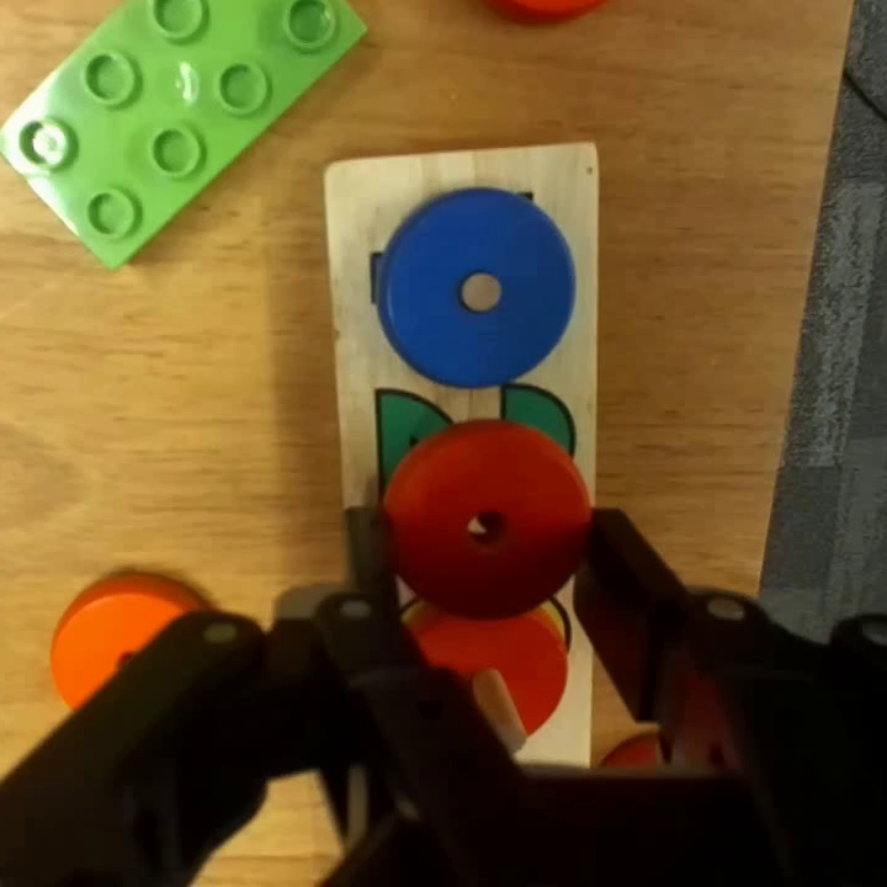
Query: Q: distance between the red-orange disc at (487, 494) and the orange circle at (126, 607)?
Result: My estimate is 8.7 cm.
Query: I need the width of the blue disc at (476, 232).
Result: About 3.8 cm.
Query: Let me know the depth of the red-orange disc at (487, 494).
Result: 16.0 cm.
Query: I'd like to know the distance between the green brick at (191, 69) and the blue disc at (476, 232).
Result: About 5.9 cm.
